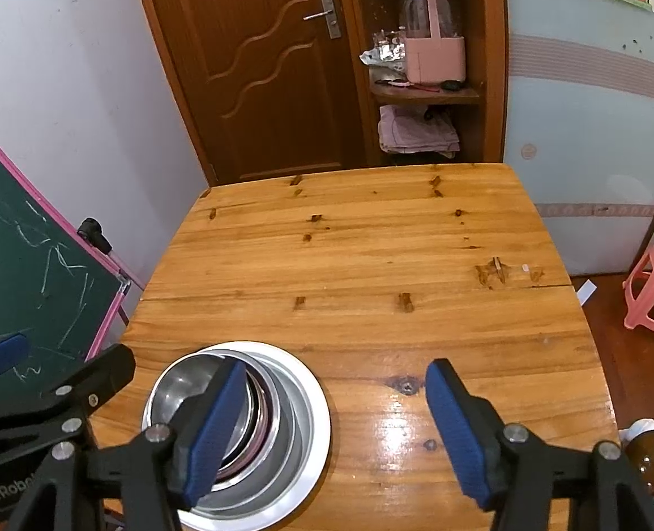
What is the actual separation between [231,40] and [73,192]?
914 millimetres

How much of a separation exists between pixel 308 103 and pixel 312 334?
4.303 ft

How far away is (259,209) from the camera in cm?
63.7

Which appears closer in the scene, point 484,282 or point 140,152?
point 484,282

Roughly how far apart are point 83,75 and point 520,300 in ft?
4.559

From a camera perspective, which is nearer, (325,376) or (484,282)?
(325,376)

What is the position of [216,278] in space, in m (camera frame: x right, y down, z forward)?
(-0.173, 0.019, 0.523)

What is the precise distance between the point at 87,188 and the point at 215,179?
2.870 feet

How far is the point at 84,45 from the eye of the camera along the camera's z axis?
0.816 metres

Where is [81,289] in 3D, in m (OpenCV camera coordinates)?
(-0.566, 0.052, 0.651)

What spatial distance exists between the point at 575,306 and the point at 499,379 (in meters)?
0.154

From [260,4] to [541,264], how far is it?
1408 mm

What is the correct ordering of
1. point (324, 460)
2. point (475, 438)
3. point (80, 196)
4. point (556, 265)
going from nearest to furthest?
point (475, 438)
point (324, 460)
point (556, 265)
point (80, 196)

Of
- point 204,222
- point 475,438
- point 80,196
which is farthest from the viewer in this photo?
point 80,196

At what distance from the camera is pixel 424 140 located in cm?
111.8

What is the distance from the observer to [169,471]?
68 millimetres

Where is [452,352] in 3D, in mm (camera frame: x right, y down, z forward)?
(140, 97, 361)

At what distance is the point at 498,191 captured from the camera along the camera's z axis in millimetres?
549

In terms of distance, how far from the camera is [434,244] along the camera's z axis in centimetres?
48.4

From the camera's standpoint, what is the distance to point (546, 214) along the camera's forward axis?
0.974 m

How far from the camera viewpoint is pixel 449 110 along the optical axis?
1185 mm

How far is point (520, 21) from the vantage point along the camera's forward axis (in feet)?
1.903

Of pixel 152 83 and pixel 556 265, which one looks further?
pixel 152 83
